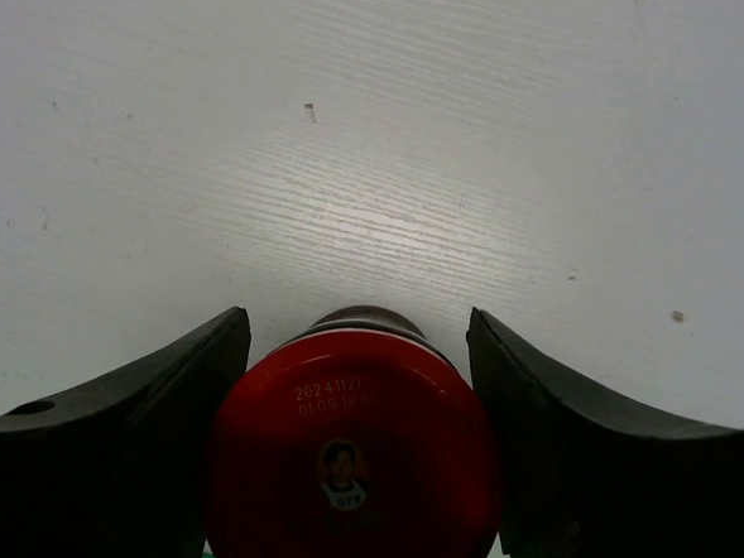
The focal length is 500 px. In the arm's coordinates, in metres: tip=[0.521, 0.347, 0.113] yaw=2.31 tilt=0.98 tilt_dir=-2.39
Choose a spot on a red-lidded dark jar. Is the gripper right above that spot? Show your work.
Red-lidded dark jar: pixel (353, 453)
Going straight down, the gripper lands at: (359, 321)
Error right in the picture ≈ 0.001 m
Error up in the picture ≈ -0.027 m
Picture right, in the arm's axes = (cos(yaw), sin(yaw)) = (cos(2.31), sin(2.31)) = (-0.674, 0.739)
Picture up, in the arm's axes = (-sin(yaw), cos(yaw)) = (-0.739, -0.674)
Move = error right × picture right + error up × picture up = 0.001 × (-0.674, 0.739) + (-0.027) × (-0.739, -0.674) = (0.019, 0.019) m
New position = tip + move = (0.521, 0.347) + (0.019, 0.019) = (0.540, 0.366) m
Distance to move = √(0.019² + 0.019²) = 0.027 m
Lined up (within 0.02 m)? 0.027 ≥ 0.02, so no
